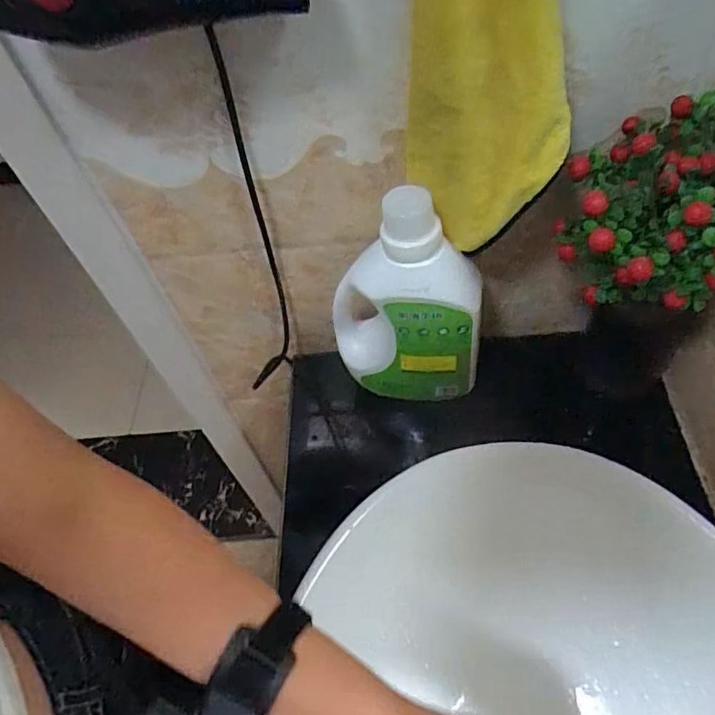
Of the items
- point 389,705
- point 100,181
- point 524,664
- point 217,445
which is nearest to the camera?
point 389,705

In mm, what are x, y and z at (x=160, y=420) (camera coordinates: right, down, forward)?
(-311, 101, 937)

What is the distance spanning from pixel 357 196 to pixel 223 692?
0.45 m

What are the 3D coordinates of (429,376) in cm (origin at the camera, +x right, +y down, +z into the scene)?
(8.4, 2.2, 65.4)

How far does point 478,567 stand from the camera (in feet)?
1.71

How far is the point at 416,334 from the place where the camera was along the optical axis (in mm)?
597

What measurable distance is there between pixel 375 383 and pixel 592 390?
0.29 m

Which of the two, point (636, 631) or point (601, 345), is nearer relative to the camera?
point (636, 631)

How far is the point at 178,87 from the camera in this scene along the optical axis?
484 mm

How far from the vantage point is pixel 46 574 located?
322 mm

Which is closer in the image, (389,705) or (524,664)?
(389,705)

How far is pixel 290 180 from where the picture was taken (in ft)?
1.90

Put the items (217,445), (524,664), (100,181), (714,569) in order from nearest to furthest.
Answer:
(714,569) < (524,664) < (100,181) < (217,445)

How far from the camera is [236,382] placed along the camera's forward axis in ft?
2.79

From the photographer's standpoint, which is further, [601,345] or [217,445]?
[217,445]

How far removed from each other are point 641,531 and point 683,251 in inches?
9.42

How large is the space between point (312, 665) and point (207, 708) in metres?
0.06

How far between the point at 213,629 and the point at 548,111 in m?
0.42

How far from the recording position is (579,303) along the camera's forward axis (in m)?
0.69

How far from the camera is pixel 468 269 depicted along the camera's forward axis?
585 millimetres

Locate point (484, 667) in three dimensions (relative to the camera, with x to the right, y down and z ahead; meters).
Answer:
(0.117, 0.282, 0.508)

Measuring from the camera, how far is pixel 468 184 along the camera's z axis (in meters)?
0.50

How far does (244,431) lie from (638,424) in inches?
24.06
